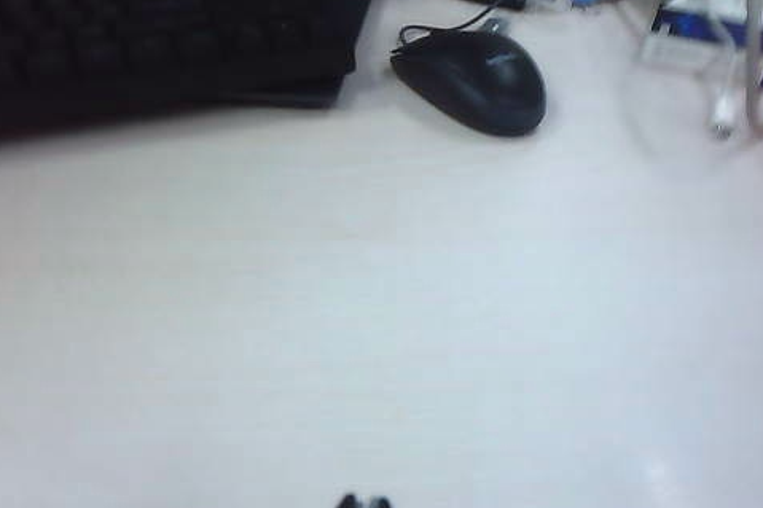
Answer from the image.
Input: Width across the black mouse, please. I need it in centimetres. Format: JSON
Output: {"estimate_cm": 6}
